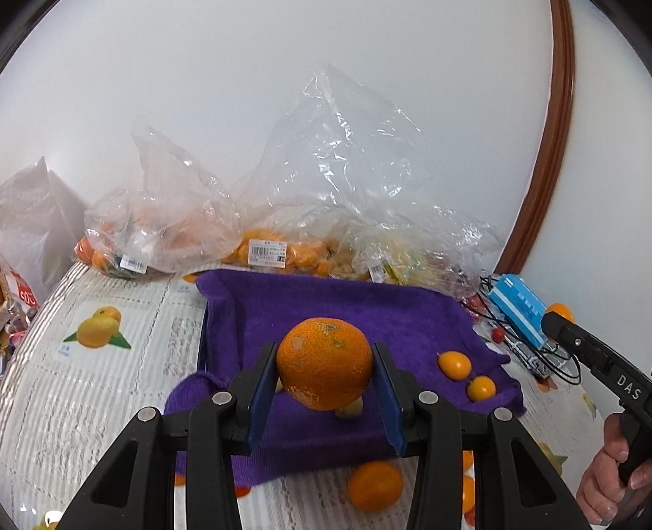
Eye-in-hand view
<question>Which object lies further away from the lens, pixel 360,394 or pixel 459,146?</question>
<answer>pixel 459,146</answer>
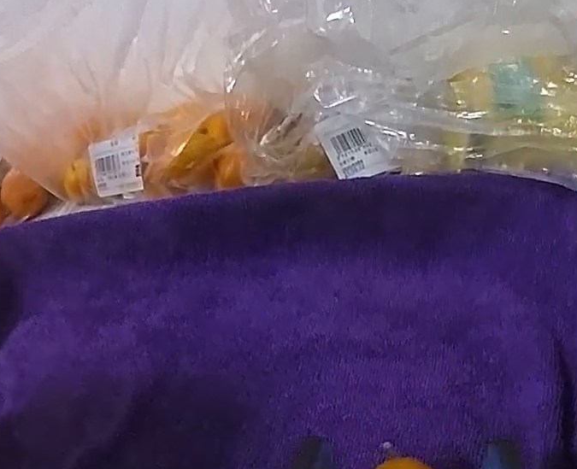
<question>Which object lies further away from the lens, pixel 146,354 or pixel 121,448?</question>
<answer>pixel 146,354</answer>
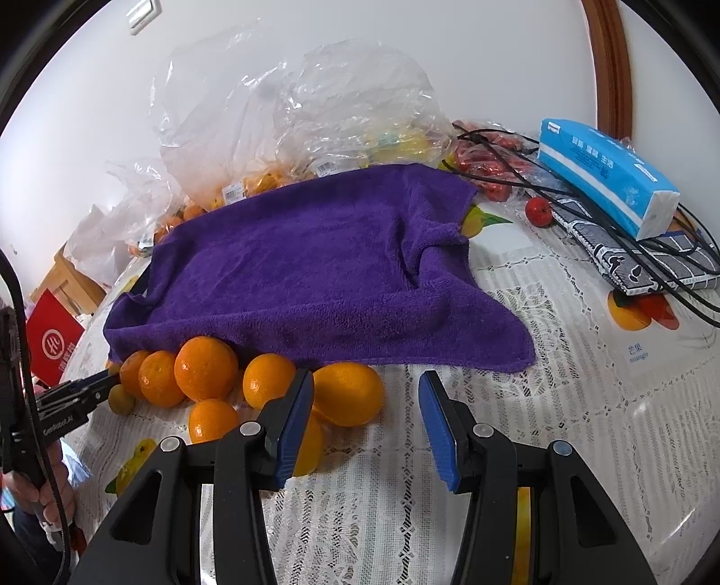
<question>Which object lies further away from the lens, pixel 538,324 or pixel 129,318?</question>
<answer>pixel 129,318</answer>
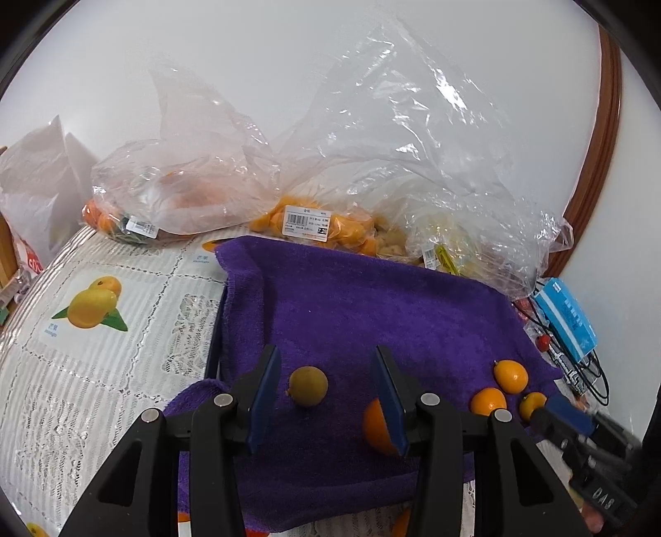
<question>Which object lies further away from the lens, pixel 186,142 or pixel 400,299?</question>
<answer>pixel 400,299</answer>
